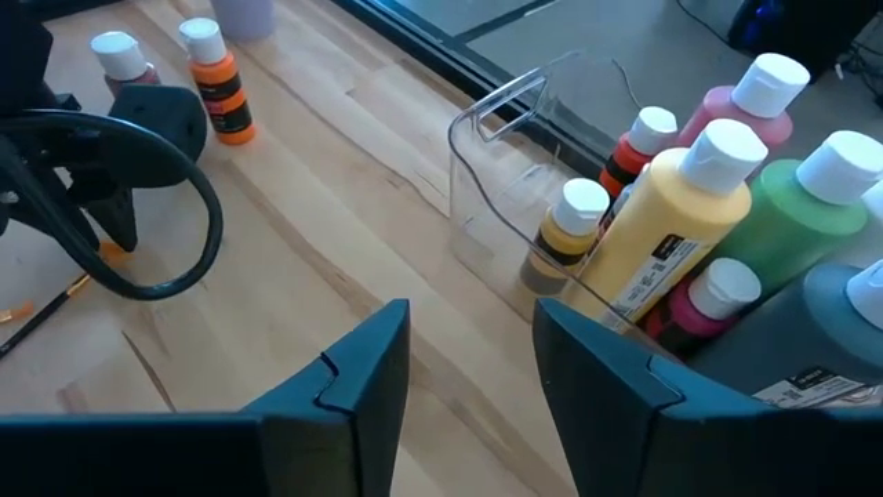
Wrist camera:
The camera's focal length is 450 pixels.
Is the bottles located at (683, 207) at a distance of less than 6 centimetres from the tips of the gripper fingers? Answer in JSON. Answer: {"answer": false}
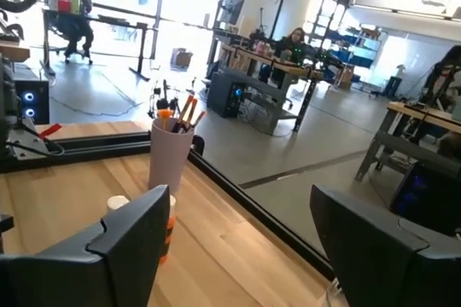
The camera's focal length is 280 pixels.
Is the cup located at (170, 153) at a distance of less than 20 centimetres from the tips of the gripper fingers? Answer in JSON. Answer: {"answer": false}
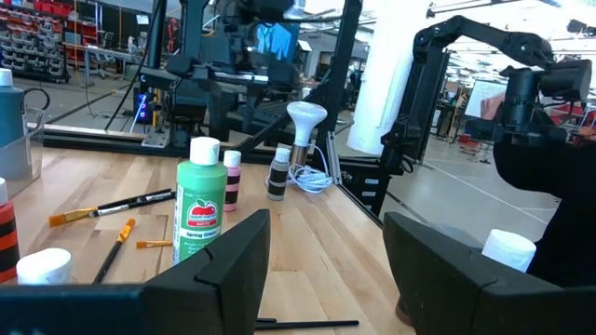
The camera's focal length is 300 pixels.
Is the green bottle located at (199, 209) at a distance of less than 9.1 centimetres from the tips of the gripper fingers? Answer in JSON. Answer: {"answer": false}
